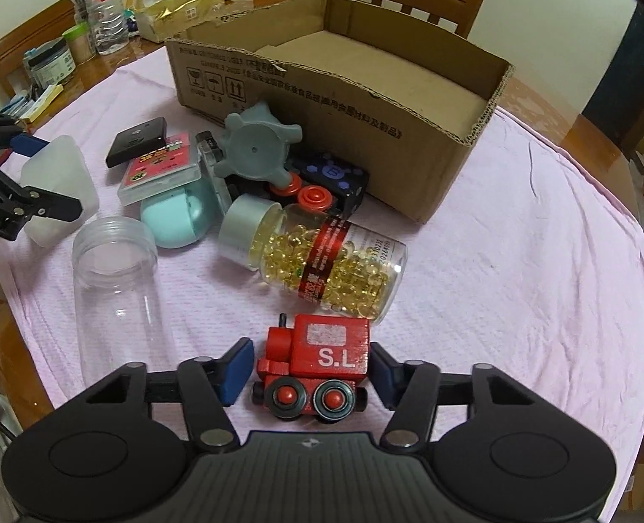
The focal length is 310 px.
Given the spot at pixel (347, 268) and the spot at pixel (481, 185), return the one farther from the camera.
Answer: the spot at pixel (481, 185)
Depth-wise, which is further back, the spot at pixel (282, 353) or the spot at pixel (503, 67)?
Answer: the spot at pixel (503, 67)
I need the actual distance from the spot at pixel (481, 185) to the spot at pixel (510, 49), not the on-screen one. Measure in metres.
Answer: about 1.953 m
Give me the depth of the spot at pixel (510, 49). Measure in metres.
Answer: about 1.331 m
